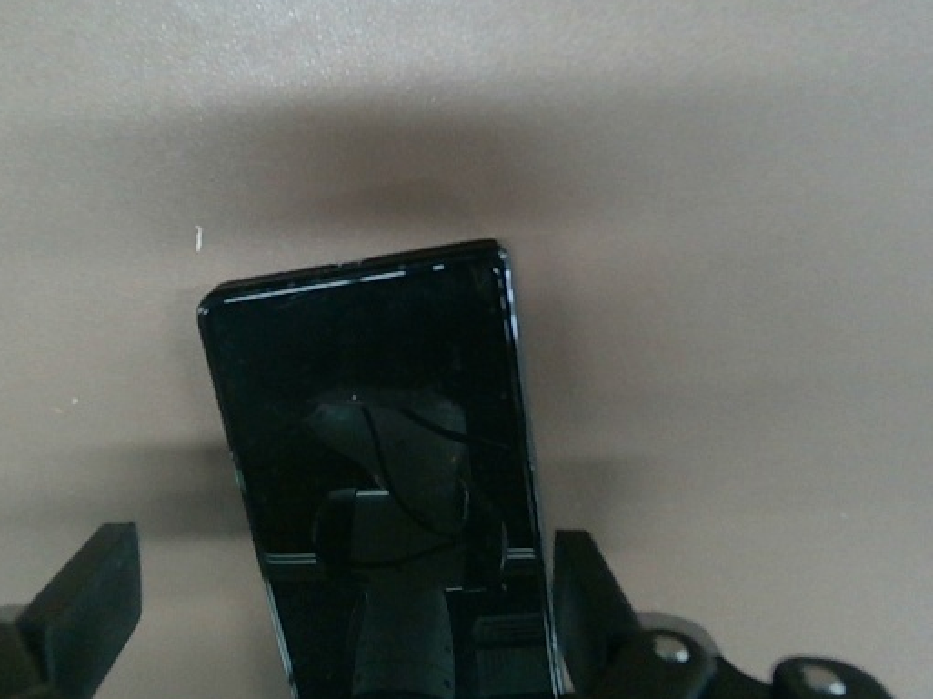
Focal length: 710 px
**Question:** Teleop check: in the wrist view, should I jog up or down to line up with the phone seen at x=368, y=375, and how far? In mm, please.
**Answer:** up 41 mm

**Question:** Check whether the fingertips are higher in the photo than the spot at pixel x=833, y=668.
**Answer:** yes

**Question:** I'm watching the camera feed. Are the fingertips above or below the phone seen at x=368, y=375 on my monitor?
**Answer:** below

